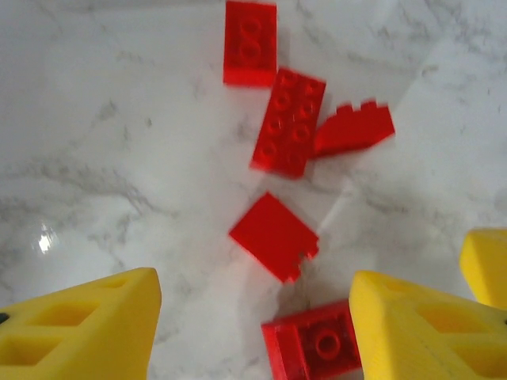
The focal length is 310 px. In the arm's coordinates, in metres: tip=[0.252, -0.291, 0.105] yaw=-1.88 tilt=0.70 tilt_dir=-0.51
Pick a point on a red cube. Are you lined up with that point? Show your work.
Red cube: pixel (273, 235)
Going straight down, the gripper lands at: (231, 262)
Offset right in the picture: about 0.019 m
Offset up in the picture: about 0.016 m
Picture right, in the arm's axes = (cos(yaw), sin(yaw)) = (cos(-1.88), sin(-1.88)) = (-0.304, -0.953)
Picture up, in the arm's axes = (-sin(yaw), cos(yaw)) = (0.953, -0.304)
Move = offset right * picture right + offset up * picture up = 0.019 * (-0.304, -0.953) + 0.016 * (0.953, -0.304) = (0.009, -0.023) m
Target = tip + move = (0.252, -0.291) + (0.009, -0.023) = (0.261, -0.314) m
Distance to move = sqrt(0.009^2 + (-0.023)^2) = 0.025 m
Lined up (within 0.02 m)? 0.025 >= 0.02, so no
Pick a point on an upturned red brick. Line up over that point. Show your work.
Upturned red brick: pixel (316, 347)
Going straight down, the gripper lands at: (231, 262)
Offset right in the picture: about 0.044 m
Offset up in the picture: about -0.044 m
Picture right, in the arm's axes = (cos(yaw), sin(yaw)) = (cos(-1.88), sin(-1.88)) = (-0.304, -0.953)
Picture up, in the arm's axes = (-sin(yaw), cos(yaw)) = (0.953, -0.304)
Move = offset right * picture right + offset up * picture up = 0.044 * (-0.304, -0.953) + (-0.044) * (0.953, -0.304) = (-0.055, -0.029) m
Target = tip + move = (0.252, -0.291) + (-0.055, -0.029) = (0.197, -0.320) m
Distance to move = sqrt((-0.055)^2 + (-0.029)^2) = 0.062 m
Lined up before moving (within 0.02 m)? 0.062 >= 0.02, so no
